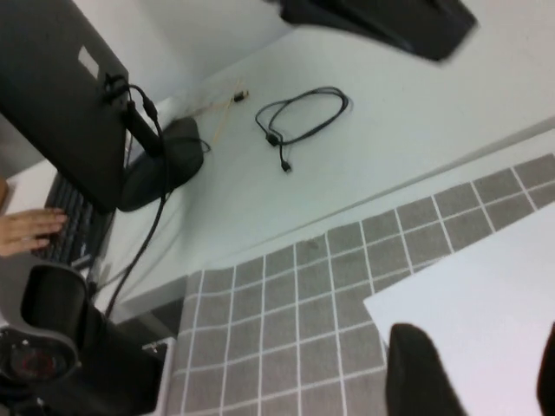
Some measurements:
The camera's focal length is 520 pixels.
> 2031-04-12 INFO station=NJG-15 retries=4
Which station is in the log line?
NJG-15
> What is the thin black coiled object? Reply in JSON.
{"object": "cable"}
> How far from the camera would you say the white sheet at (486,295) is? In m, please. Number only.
0.419
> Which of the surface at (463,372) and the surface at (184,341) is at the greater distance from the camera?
surface at (184,341)
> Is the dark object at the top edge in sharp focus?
No, it's blurry.
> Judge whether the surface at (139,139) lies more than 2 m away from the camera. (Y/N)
N
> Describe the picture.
A tilted view of white tables with a grey checked cloth, a white sheet, a coiled black cable and a monitor, with a hand at a keyboard on the left and dark gripper parts in the foreground.
